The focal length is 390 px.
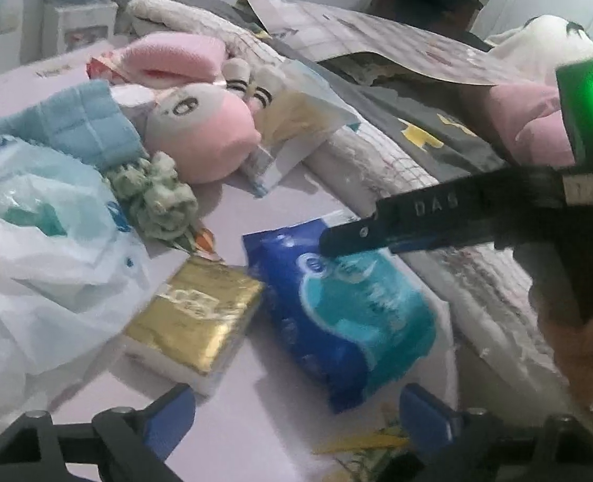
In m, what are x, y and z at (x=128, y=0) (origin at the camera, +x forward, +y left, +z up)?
(1.327, 0.700, 1.056)

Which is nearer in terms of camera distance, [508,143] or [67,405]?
[67,405]

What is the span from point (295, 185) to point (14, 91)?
387mm

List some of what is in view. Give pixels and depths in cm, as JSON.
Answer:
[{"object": "blue cloth", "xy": [75, 121], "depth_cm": 23.7}, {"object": "flat cream packet", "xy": [294, 123], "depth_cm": 35.6}, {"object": "pink plush doll", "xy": [210, 142], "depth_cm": 28.8}, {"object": "lilac table", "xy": [273, 186], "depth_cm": 35.6}, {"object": "gold tissue pack", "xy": [196, 321], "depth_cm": 20.5}, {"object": "green scrunchie", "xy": [154, 197], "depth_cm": 25.0}]

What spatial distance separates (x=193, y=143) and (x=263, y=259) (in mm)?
120

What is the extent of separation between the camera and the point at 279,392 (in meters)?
0.22

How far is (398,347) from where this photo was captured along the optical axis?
19.9 centimetres

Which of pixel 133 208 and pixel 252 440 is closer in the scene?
pixel 252 440

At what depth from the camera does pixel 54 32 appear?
116.5 cm

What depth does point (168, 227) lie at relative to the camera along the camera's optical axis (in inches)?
10.32

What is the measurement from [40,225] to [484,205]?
0.20 m

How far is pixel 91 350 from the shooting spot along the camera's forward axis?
18.3cm

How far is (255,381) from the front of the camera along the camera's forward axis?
0.712 ft

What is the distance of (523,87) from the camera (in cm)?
54.1

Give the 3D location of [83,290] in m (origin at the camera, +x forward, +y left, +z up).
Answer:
(0.176, 0.108, -0.022)

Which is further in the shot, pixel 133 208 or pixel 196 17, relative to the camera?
pixel 196 17

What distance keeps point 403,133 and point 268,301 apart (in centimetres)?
29.7

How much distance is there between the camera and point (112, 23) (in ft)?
4.26
